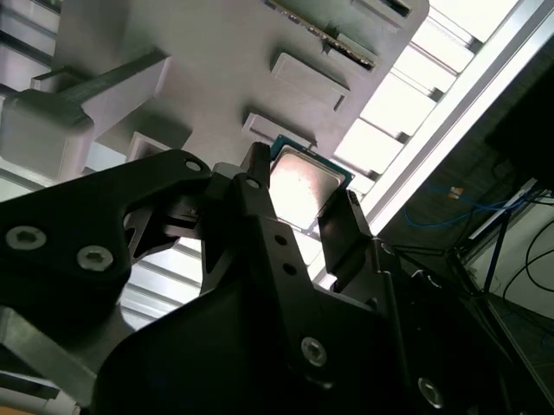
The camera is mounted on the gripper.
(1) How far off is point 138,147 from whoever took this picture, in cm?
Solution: Maybe 24 cm.
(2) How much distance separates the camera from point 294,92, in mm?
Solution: I'd say 254 mm.
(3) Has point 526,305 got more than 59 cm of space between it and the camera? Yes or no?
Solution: Yes
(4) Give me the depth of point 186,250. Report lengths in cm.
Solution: About 35 cm from the camera.
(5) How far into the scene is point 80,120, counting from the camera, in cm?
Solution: The camera is 13 cm from point 80,120.
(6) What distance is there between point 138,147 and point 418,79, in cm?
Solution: I get 21 cm.
